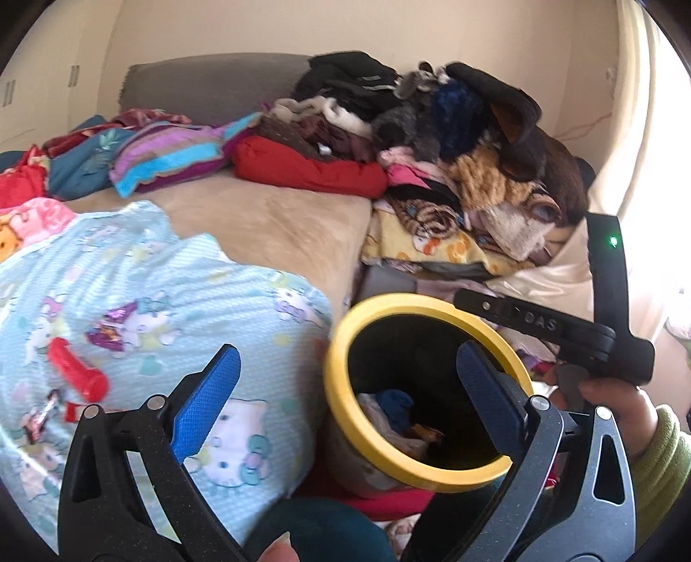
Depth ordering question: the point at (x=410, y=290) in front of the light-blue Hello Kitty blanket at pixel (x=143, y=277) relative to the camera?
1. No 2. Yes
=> 1
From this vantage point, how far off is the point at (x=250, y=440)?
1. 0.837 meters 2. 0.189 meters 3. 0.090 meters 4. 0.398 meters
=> 2
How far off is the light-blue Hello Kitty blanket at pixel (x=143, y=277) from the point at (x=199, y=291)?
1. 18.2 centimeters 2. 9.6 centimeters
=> 2
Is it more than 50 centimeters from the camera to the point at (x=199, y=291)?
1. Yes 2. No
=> 2
